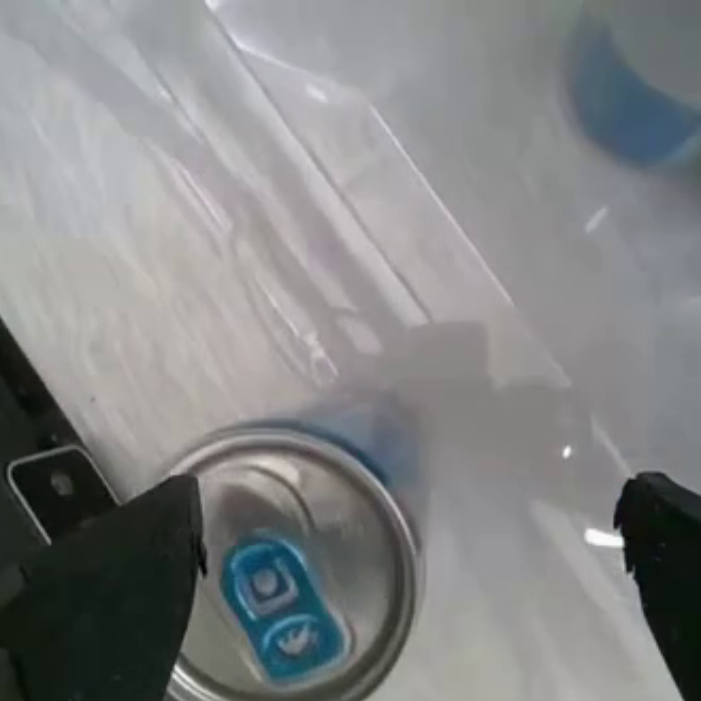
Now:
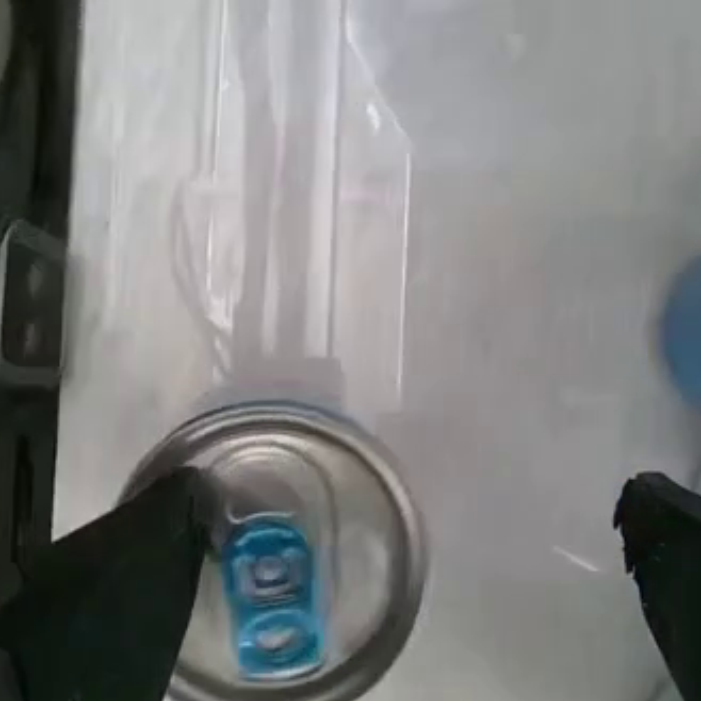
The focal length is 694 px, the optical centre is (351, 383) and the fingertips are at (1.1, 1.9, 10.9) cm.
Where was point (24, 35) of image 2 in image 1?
out of view
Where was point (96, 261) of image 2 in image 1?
[103, 427]
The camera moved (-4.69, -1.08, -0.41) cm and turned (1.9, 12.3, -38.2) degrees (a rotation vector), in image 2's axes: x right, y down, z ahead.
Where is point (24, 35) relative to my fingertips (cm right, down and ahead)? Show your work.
Match in image 1: out of view, so can't triangulate
Estimated depth ≈ 23.3 cm
Right of the camera ≈ -11.1 cm
Down from the camera ≈ -11.9 cm
Offset = (right, down, depth) − fingertips = (-11.1, -11.9, 23.3) − (1.1, 1.9, 10.9) = (-12.2, -13.8, 12.4) cm
Between the fingers? no
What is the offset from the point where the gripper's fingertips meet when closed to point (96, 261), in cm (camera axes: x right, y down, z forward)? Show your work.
Match in image 1: (103, 427)
Lens distortion: small
Corrected for the turn = (103, 427) rotated by (-1.9, -12.3, 38.2) degrees = (-48, 223)
Shift in x = -48 − 96 = -144 px
Pixels from centre = -48 − 351 = -399 px
Depth = (focal length × move right − pixels from centre × move ahead) / shift = (694 × (-4.69) − (-399) × (-0.41)) / (-144) = (-3254.86 − 163.59) / (-144) = -3418.45 / (-144) = 23.7 cm
Right of the camera = (x − centre x) × depth / focal length = (96 − 351) × 23.7 / 694 = -8.7 cm
Down from the camera = (y − centre y) × depth / focal length = (261 − 383) × 23.7 / 694 = -4.2 cm
Offset = (right, down, depth) − fingertips = (-8.7, -4.2, 23.7) − (1.1, 1.9, 10.9) = (-9.8, -6.1, 12.8) cm
Between the fingers? no
